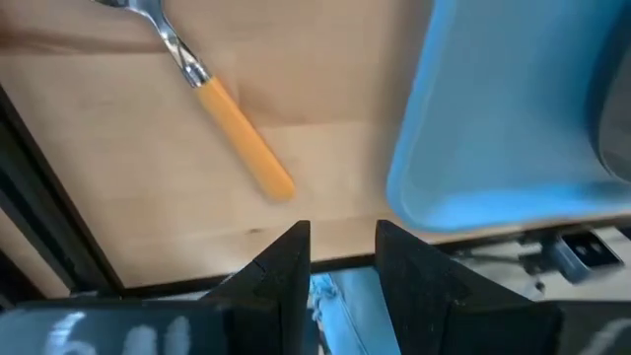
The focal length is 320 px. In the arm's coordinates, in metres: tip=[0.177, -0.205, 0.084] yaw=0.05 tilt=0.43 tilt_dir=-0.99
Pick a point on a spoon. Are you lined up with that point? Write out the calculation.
Spoon: pixel (259, 159)
Spot straight below the gripper: (296, 102)
Error right in the image: about -0.026 m
Error up in the image: about -0.030 m
Image right, in the arm's axes = (cos(yaw), sin(yaw)) = (cos(0.05), sin(0.05)) = (0.999, 0.050)
Image up, in the arm's axes = (-sin(yaw), cos(yaw)) = (-0.050, 0.999)
Move = error right * image right + error up * image up = -0.026 * (0.999, 0.050) + (-0.030) * (-0.050, 0.999) = (-0.024, -0.031) m
New position = tip + move = (0.177, -0.205) + (-0.024, -0.031) = (0.153, -0.236) m
Distance to move = sqrt((-0.024)^2 + (-0.031)^2) = 0.039 m
Lined up (within 0.02 m)? 0.039 >= 0.02, so no
